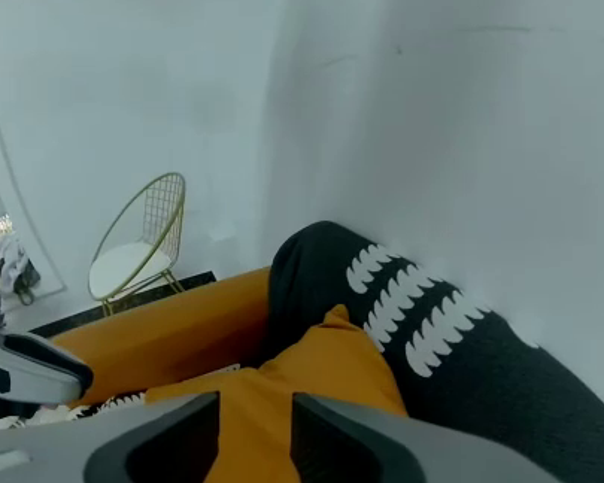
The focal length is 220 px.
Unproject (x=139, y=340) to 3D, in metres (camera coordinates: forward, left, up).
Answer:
(0.310, 0.290, -0.171)

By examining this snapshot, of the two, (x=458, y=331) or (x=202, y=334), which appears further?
(x=202, y=334)

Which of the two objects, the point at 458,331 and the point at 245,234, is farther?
the point at 245,234

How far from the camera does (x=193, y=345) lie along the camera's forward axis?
0.367m

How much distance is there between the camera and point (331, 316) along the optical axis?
31.7 centimetres

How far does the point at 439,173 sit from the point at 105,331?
58.0 centimetres

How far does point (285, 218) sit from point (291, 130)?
0.721 ft

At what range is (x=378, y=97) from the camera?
32.2cm

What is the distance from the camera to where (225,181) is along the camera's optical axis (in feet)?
2.890

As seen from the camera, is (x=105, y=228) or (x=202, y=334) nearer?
(x=202, y=334)

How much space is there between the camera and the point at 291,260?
43.2cm

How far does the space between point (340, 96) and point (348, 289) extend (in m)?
0.326

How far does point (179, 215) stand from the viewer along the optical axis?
0.667 meters

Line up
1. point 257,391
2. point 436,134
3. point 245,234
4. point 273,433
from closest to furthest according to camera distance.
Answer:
point 273,433
point 257,391
point 436,134
point 245,234

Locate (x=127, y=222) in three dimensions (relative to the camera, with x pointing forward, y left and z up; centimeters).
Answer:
(94.9, 87.3, 13.2)

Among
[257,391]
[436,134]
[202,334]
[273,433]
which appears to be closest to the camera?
[273,433]

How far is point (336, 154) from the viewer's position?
0.422 metres

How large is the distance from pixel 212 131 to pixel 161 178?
0.311 meters

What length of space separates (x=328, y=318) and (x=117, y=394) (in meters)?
0.456

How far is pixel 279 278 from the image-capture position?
435mm

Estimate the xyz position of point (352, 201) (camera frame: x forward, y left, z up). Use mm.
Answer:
(418, -92, 72)

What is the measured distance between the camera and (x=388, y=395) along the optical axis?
0.219 m

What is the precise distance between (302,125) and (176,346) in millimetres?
516
